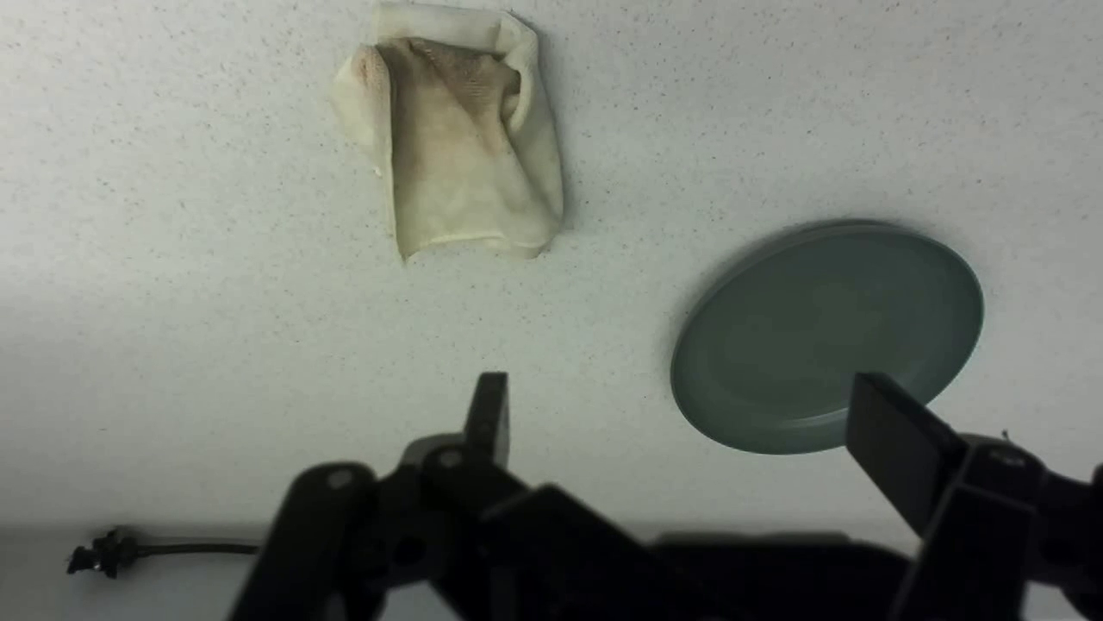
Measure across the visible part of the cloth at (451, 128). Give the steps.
Actual size ≈ 14.2 cm
Edge pixels: (343, 130), (554, 127)
Size in pixels = √((554 − 343)² + (130 − 127)²) = 211 px
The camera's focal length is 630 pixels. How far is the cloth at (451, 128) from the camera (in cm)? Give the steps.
Depth = focal length × actual size ÷ size in pixels = 630 × 14.2 ÷ 211 = 42.4 cm
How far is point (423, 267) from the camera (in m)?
0.498
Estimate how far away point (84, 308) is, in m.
0.512
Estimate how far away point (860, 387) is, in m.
0.155
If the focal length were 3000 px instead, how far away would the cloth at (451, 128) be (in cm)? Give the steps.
Depth = focal length × actual size ÷ size in pixels = 3000 × 14.2 ÷ 211 = 201.9 cm
